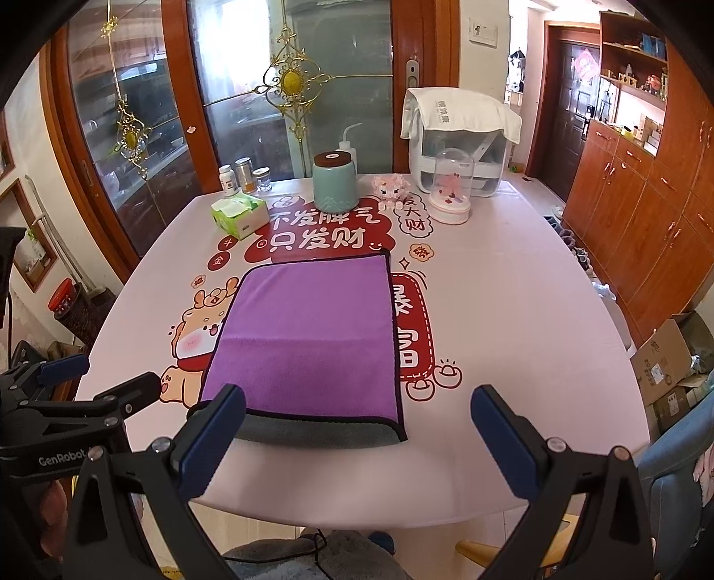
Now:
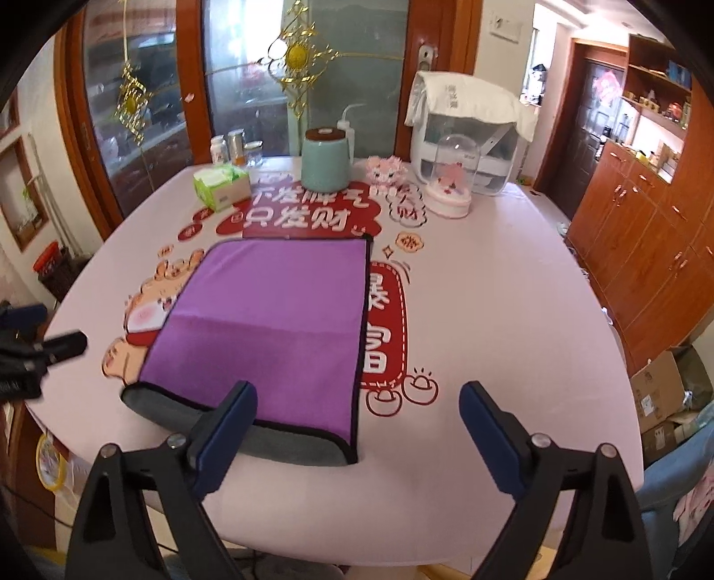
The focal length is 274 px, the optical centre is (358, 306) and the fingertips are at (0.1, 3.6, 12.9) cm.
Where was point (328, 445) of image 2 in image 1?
[381, 428]
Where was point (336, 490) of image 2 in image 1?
[390, 466]
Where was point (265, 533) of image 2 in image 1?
[333, 510]
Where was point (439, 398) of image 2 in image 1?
[463, 381]
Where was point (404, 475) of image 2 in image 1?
[444, 446]
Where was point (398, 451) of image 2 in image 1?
[437, 427]
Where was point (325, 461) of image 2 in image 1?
[380, 442]
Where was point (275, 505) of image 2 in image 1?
[340, 485]
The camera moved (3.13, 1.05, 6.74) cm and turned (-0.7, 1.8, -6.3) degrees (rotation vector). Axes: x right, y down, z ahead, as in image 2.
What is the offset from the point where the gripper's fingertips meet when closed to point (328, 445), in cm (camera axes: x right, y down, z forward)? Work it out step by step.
Match in image 1: (381, 428)
Lens distortion: too large to triangulate
Estimated depth ≈ 23.2 cm
Right of the camera ≈ -2.8 cm
Down from the camera ≈ 13.0 cm
Offset = (right, down, depth) - fingertips = (-2.8, 13.0, 23.2) - (0.1, 3.6, 12.9) = (-2.9, 9.4, 10.3) cm
Between the fingers? no
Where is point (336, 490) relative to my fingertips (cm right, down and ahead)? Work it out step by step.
Match in image 1: (390, 466)
Lens distortion: too large to triangulate
Estimated depth ≈ 22.3 cm
Right of the camera ≈ -2.1 cm
Down from the camera ≈ 18.0 cm
Offset = (right, down, depth) - fingertips = (-2.1, 18.0, 22.3) - (0.1, 3.6, 12.9) = (-2.2, 14.4, 9.4) cm
Between the fingers? no
